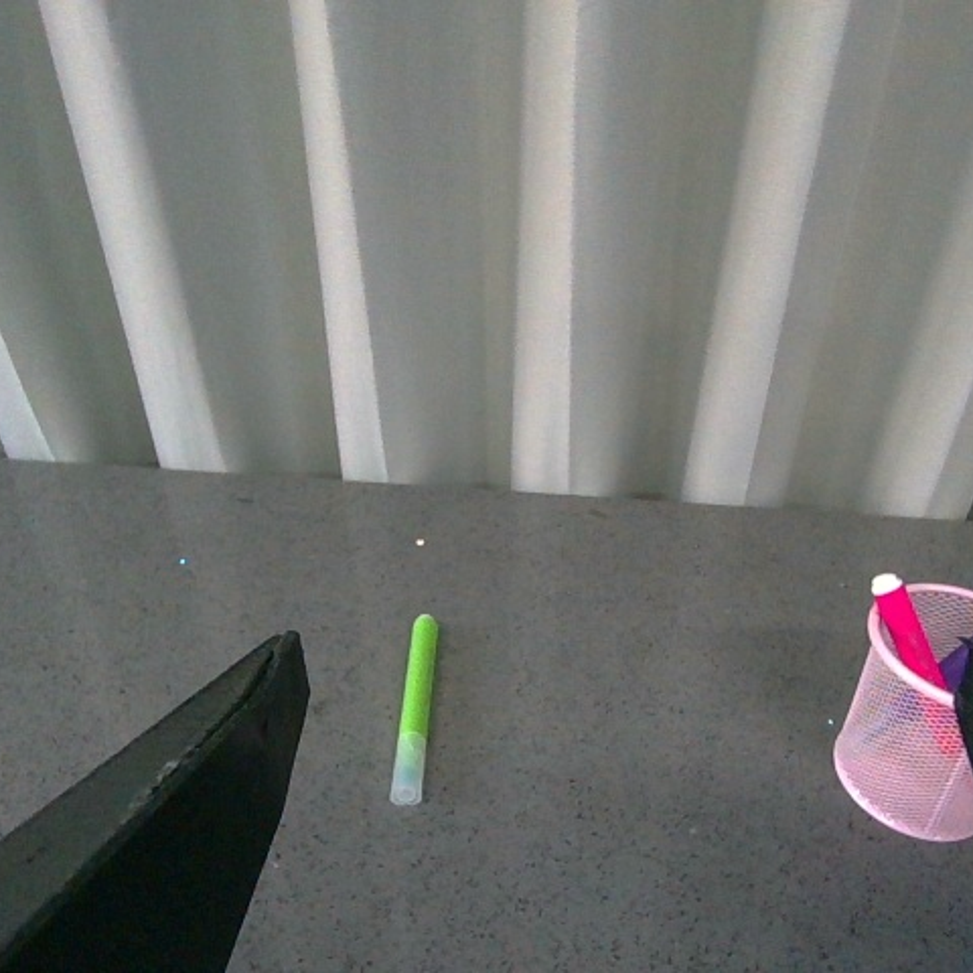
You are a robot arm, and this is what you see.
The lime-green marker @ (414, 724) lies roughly 36.4 centimetres from the fingertips.
